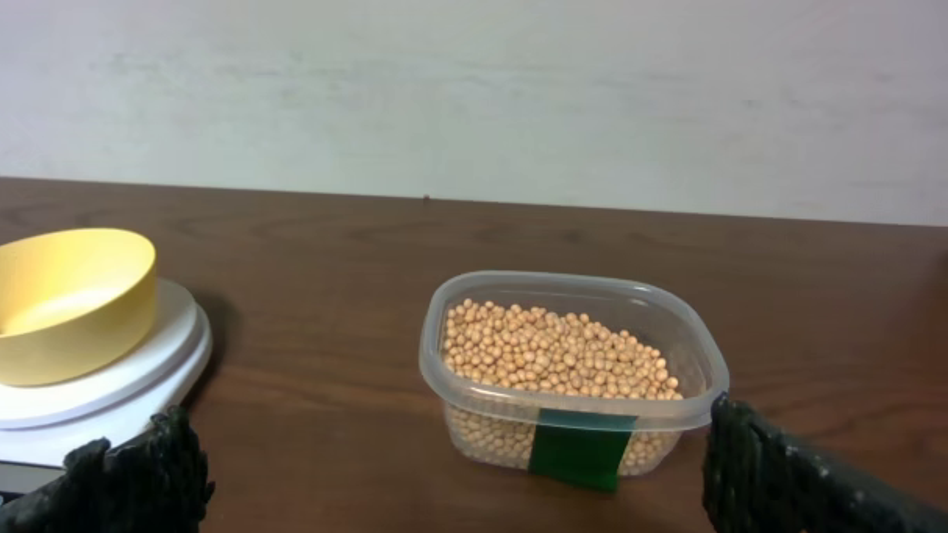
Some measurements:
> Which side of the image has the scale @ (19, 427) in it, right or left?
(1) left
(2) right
(1) left
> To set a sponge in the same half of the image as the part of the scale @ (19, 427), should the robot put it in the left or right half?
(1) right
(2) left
(2) left
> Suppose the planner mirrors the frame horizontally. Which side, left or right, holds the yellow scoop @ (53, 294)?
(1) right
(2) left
(1) right
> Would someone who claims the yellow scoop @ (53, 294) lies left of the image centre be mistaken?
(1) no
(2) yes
(1) no
